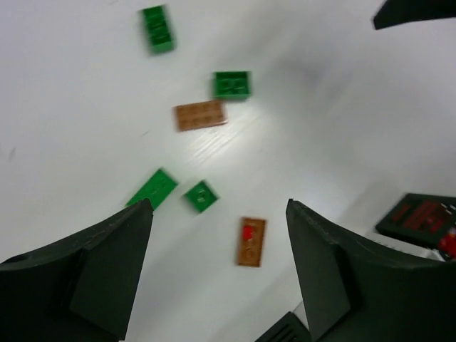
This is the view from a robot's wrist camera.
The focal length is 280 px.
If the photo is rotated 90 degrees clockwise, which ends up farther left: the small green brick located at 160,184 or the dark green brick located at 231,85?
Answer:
The small green brick
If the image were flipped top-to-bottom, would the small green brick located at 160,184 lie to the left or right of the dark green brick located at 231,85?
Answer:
Left
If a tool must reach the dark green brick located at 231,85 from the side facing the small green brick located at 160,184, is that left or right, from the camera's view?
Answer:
Left
